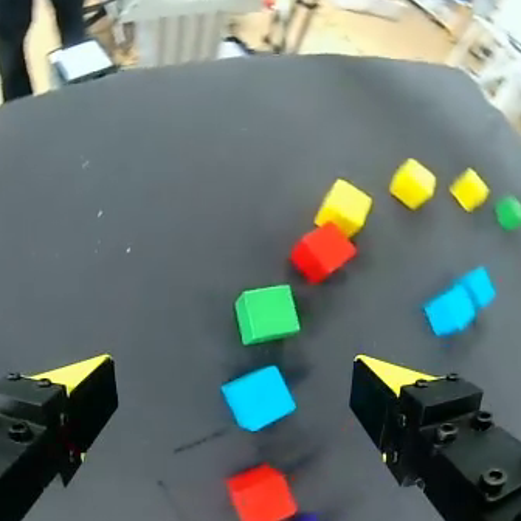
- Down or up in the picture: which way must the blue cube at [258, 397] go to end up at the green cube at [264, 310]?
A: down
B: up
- B: up
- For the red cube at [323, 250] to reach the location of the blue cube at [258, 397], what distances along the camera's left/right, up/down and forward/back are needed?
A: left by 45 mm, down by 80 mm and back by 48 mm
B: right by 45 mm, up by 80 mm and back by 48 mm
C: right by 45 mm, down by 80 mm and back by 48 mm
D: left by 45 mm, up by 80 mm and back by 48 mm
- A: left by 45 mm, down by 80 mm and back by 48 mm
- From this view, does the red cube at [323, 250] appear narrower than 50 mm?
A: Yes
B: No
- A: Yes
